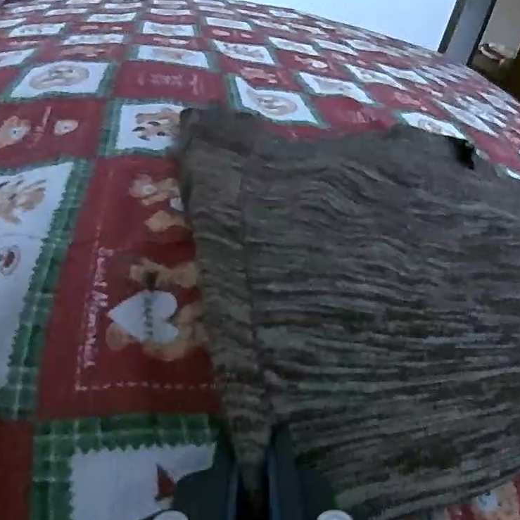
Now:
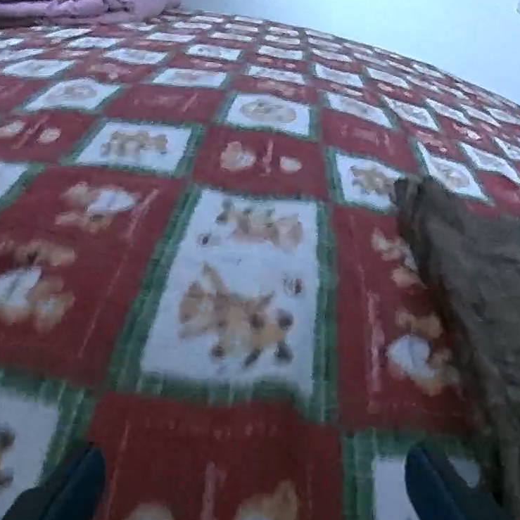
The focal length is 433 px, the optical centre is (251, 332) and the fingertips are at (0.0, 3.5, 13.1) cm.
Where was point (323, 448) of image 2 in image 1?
[12, 449]
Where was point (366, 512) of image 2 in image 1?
out of view
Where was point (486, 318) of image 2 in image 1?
[246, 243]
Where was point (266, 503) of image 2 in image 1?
out of view
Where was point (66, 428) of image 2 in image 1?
out of view
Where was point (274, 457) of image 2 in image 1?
out of view
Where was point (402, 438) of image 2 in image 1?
[111, 427]
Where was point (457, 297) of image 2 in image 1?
[202, 226]
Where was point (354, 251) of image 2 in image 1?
[101, 205]
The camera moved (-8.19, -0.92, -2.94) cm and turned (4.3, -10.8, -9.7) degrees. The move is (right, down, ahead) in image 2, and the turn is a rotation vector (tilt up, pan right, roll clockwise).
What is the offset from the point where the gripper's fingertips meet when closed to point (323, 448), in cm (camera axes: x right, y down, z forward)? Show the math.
Same point in image 1: (12, 449)
Lens distortion: too large to triangulate
Estimated depth: about 14.9 cm
Right of the camera: about 2.6 cm
Down from the camera: about 4.2 cm
Offset = (right, down, depth) - fingertips = (2.6, 4.2, 14.9) - (0.0, 3.5, 13.1) = (2.6, 0.7, 1.8) cm
Between the fingers? no
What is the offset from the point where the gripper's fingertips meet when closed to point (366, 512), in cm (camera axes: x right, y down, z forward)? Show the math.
Same point in image 1: out of view, so can't triangulate
Estimated depth: about 13.5 cm
Right of the camera: about 3.9 cm
Down from the camera: about 6.2 cm
Offset = (right, down, depth) - fingertips = (3.9, 6.2, 13.5) - (0.0, 3.5, 13.1) = (3.9, 2.7, 0.4) cm
Between the fingers? no
